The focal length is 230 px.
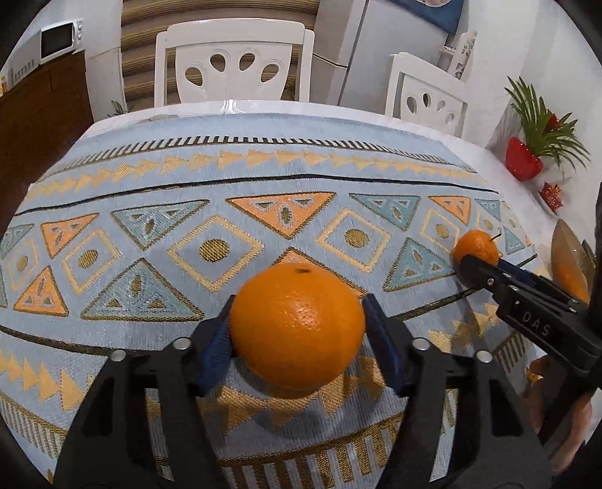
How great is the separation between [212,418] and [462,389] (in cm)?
11.0

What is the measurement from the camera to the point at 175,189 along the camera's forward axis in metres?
0.166

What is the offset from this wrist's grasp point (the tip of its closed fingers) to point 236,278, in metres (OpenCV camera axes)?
(-0.039, -0.013, 0.004)

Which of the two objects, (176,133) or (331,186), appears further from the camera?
(176,133)

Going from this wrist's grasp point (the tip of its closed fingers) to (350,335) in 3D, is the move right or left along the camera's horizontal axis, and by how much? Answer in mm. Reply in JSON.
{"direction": "right", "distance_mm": 19}

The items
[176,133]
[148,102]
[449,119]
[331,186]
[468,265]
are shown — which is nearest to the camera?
[468,265]

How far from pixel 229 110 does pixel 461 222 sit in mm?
354

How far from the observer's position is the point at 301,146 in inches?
9.05

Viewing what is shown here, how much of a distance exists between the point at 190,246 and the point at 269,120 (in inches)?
8.96

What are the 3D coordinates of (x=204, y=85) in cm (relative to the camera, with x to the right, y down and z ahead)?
(-21.6, -35.0, 40.3)

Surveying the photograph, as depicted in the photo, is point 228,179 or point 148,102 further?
point 148,102

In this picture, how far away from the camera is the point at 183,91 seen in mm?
394

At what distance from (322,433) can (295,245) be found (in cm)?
11.8

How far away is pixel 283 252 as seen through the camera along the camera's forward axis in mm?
151

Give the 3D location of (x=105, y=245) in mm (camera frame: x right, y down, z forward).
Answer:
(-142, 3, 124)

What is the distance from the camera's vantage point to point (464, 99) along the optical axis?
511 millimetres

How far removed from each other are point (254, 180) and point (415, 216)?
0.150 m

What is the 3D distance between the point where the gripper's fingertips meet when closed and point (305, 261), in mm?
29

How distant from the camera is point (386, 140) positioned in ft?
1.028

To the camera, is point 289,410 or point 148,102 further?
point 148,102

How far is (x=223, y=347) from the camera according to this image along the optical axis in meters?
0.081

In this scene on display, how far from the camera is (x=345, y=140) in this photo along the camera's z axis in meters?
0.271

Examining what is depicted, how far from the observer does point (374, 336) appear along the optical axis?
0.091 metres

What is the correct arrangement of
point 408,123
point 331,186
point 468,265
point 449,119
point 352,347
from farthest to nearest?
point 449,119 > point 408,123 > point 331,186 > point 468,265 > point 352,347

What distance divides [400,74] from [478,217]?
0.463m

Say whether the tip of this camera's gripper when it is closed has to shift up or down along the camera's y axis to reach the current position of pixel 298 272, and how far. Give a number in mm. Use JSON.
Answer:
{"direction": "up", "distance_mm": 22}

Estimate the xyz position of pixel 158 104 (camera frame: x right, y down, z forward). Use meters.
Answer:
(-0.322, -0.308, 0.382)
